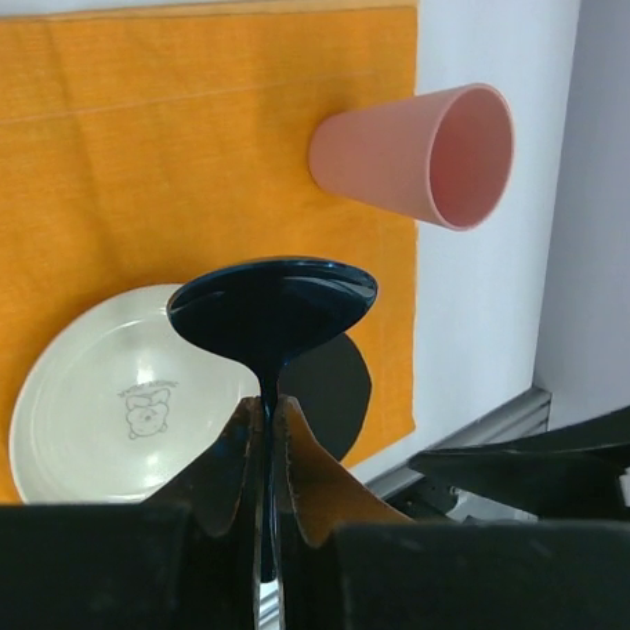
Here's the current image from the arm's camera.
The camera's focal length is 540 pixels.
Grasp planning: width of the pink cup at <427, 158>? [inches]
=> 3.0
How far back from the lens is the plate at <123, 401>? [inches]
=> 15.0
dist the pink cup at <427, 158> to the plate at <123, 401>? [inches]
=> 10.0
